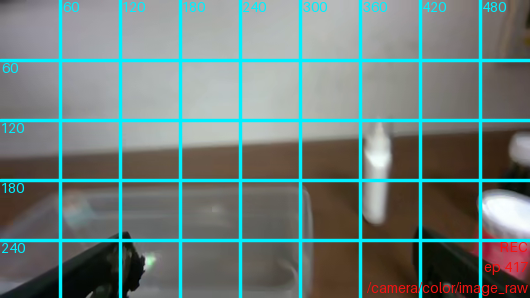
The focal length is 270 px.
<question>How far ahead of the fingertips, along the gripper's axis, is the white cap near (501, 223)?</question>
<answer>Approximately 5.3 cm.</answer>
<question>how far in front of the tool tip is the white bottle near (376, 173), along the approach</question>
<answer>21.2 cm more.</answer>
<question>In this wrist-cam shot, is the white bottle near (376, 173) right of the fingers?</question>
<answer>yes</answer>
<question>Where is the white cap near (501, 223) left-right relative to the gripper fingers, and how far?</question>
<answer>That's 14.0 cm to the right.</answer>
